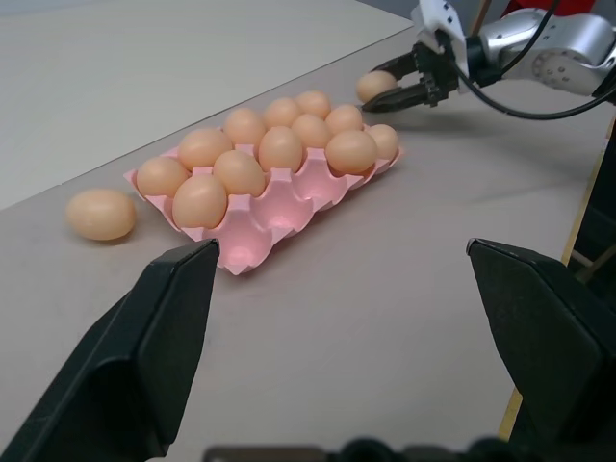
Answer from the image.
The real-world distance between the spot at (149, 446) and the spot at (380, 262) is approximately twenty-five centimetres.
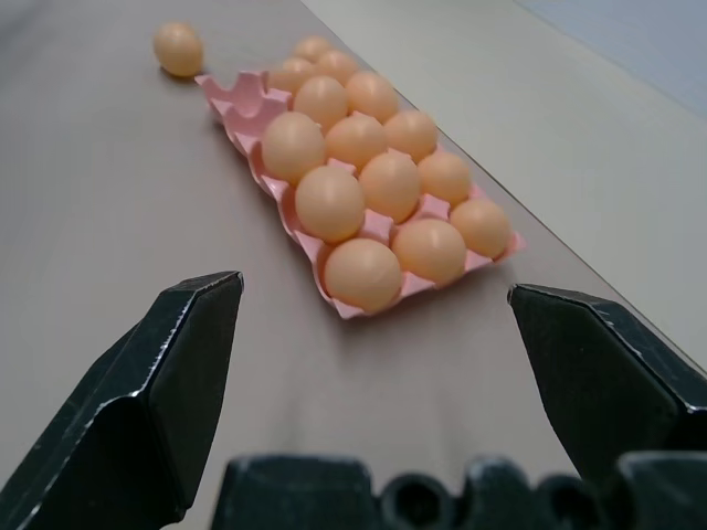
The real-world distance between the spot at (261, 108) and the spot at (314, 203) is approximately twelve centimetres.
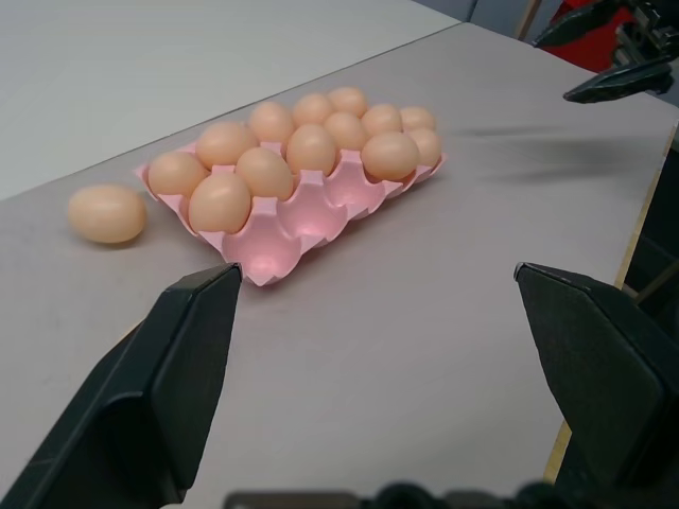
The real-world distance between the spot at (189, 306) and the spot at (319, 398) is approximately seventeen centimetres.
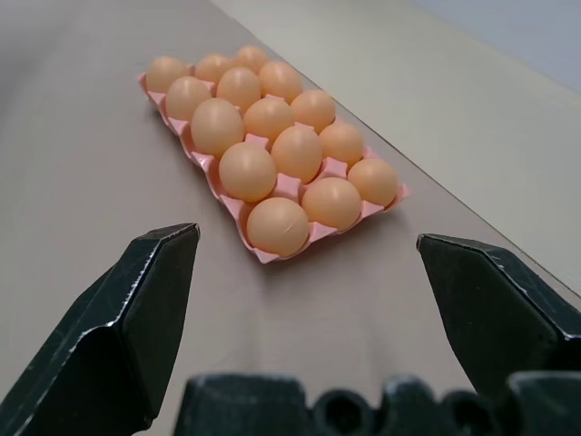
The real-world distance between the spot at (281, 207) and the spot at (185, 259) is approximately fourteen centimetres.
